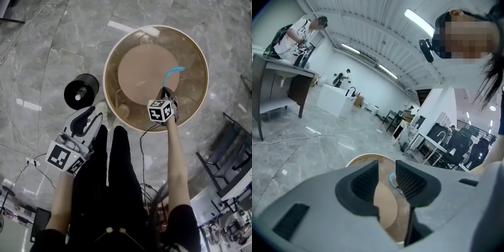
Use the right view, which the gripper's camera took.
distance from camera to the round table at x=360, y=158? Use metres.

0.48 m

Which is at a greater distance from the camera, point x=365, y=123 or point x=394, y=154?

point x=365, y=123

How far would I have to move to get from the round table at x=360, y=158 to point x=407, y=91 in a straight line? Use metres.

5.08 m

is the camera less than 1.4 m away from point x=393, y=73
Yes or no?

no

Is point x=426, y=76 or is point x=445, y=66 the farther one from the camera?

point x=426, y=76

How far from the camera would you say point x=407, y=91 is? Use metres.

4.39 m

